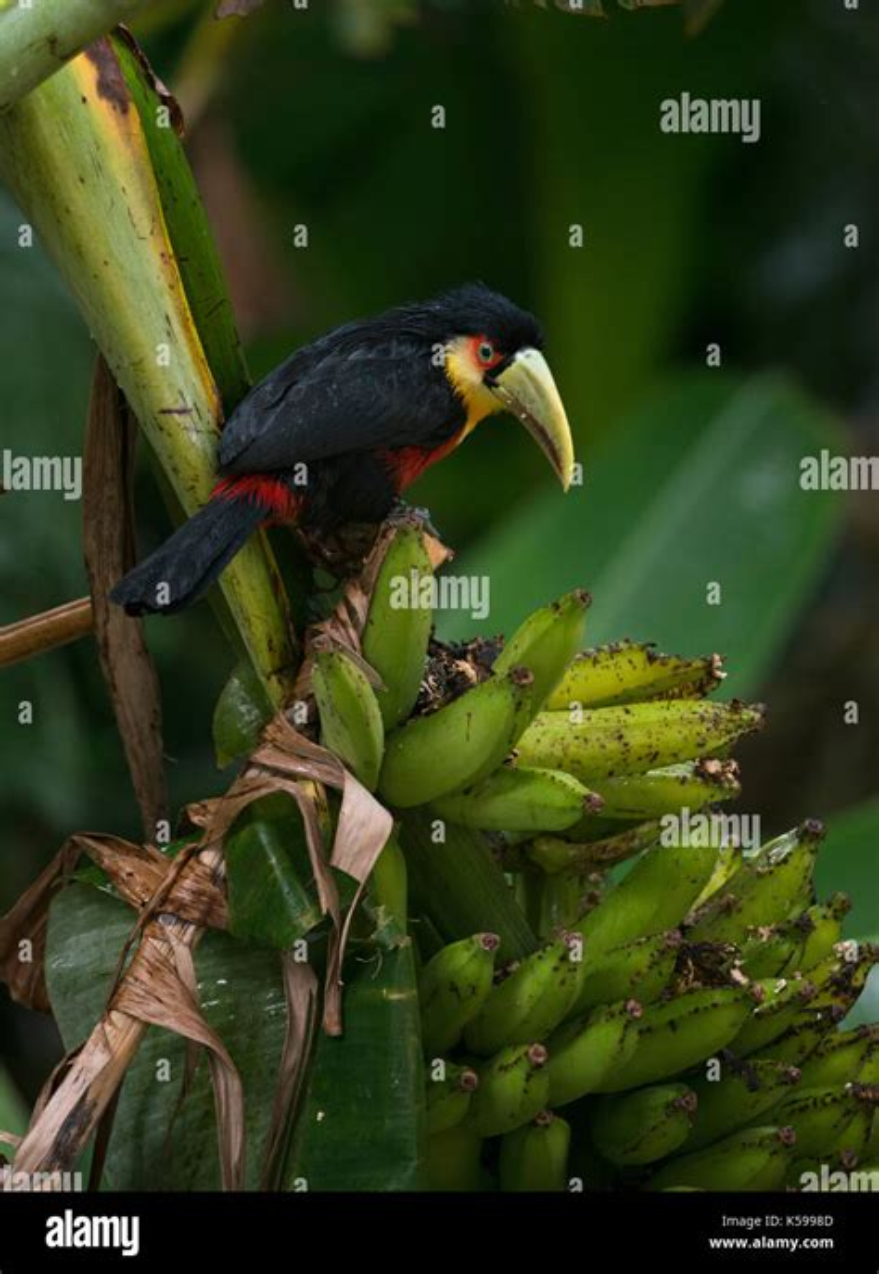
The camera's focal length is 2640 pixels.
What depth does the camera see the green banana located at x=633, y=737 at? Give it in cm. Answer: 171.6
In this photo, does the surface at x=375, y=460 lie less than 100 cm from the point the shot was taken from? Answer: No
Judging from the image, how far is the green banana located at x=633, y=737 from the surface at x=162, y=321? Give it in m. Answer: 0.407
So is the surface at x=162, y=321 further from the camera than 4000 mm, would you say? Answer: No
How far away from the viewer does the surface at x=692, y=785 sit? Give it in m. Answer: 1.730
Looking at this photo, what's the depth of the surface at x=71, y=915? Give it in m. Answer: 1.719
